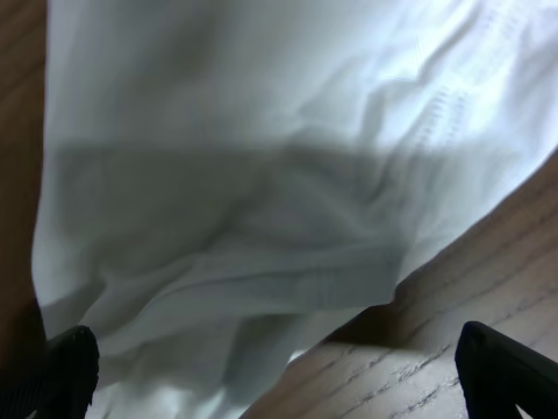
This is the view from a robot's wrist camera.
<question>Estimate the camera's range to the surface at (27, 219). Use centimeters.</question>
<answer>About 15.3 centimetres.</answer>
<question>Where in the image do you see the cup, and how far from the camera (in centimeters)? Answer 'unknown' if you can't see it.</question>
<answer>unknown</answer>
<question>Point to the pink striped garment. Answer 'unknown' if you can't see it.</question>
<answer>unknown</answer>
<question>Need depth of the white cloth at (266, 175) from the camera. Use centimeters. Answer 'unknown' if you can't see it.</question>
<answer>About 13.6 centimetres.</answer>
